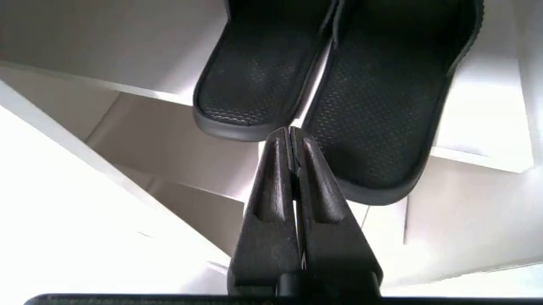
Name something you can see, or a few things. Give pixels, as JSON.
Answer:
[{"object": "black slippers", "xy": [340, 76]}]

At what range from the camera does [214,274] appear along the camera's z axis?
0.744 meters

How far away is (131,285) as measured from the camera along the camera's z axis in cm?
76.1
